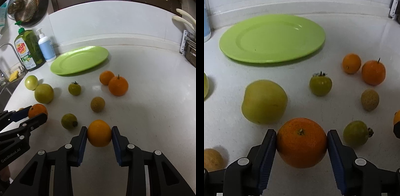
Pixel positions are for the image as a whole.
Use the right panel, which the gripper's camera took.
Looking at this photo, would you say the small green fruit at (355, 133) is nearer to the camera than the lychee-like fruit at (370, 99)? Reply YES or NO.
YES.
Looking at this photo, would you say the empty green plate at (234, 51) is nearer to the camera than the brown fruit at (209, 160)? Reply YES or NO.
NO.
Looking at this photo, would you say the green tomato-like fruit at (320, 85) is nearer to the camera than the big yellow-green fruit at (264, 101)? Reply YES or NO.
NO.
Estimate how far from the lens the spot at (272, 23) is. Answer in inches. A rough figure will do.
~14 inches.
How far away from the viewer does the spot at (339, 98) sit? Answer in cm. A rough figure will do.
~21 centimeters.
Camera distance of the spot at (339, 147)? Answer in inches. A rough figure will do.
~4 inches.
